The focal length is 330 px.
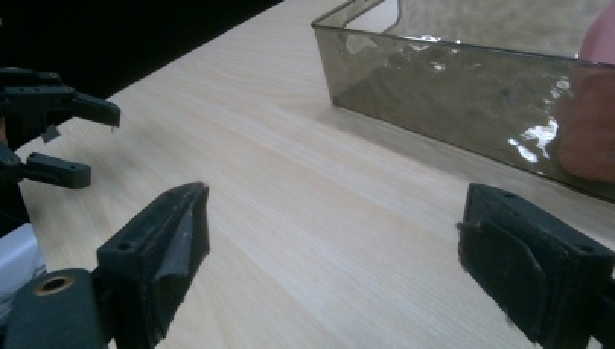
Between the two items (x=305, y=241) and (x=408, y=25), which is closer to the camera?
(x=305, y=241)

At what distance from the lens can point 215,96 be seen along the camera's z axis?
392mm

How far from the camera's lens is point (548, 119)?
0.175 metres

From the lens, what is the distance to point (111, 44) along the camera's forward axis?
804 millimetres

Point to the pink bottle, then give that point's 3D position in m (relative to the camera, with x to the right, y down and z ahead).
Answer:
(592, 131), at (0.140, -0.021, 0.164)

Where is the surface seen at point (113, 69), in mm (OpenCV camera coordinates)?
(-485, -263, 816)

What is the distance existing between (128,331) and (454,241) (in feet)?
0.555

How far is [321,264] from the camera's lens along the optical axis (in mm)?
196

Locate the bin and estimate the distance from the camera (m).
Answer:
(452, 108), 0.215 m

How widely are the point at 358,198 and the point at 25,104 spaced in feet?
0.943

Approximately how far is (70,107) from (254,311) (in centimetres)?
26.0

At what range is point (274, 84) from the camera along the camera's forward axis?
0.377 metres

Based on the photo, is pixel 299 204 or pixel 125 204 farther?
pixel 125 204

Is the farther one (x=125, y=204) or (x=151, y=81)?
(x=151, y=81)

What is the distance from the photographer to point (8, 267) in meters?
1.027

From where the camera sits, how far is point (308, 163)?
0.869ft

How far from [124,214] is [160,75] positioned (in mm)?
289

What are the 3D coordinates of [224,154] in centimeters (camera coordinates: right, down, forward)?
(-7.6, -1.8, 30.2)

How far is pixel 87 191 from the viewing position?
314mm
